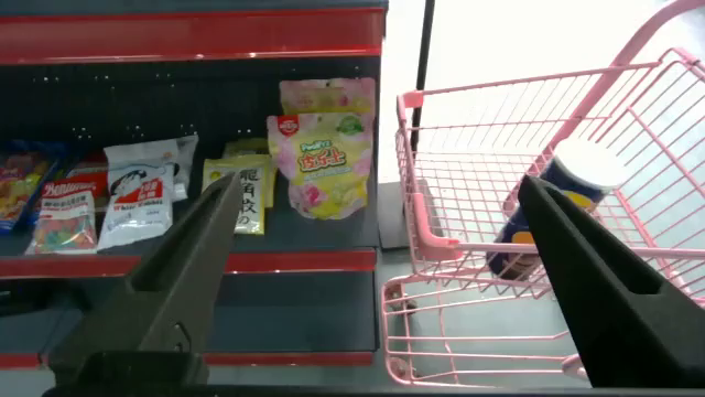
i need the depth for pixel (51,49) 33.2 cm
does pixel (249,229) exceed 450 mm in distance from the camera Yes
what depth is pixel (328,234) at 65.6 cm
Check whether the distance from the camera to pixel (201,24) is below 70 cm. Yes
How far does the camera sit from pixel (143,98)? 72.5 cm
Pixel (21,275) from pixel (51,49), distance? 53.7 cm
